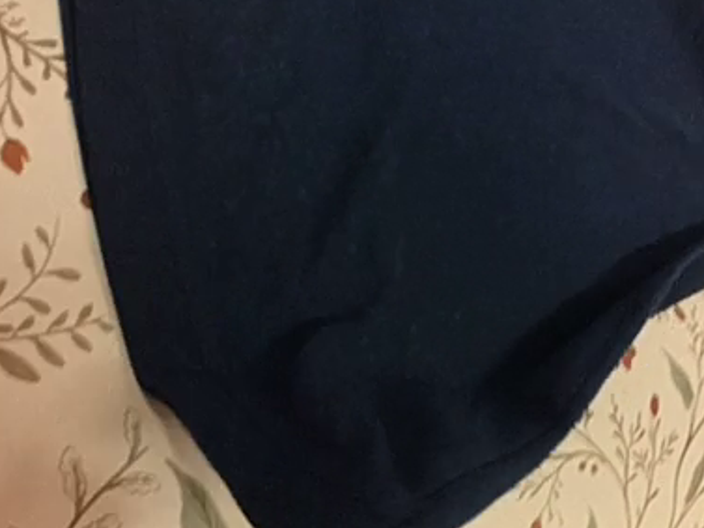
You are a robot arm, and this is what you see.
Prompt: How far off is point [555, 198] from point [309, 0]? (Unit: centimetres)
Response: Looks like 12.1 cm.

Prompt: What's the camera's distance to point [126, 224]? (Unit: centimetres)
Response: Point [126, 224] sits about 16.8 cm away.

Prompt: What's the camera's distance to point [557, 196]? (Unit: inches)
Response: That's 9.6 in.

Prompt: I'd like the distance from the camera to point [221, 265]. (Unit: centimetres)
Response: 17.7 cm.

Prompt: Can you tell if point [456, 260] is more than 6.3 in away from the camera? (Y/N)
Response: Y

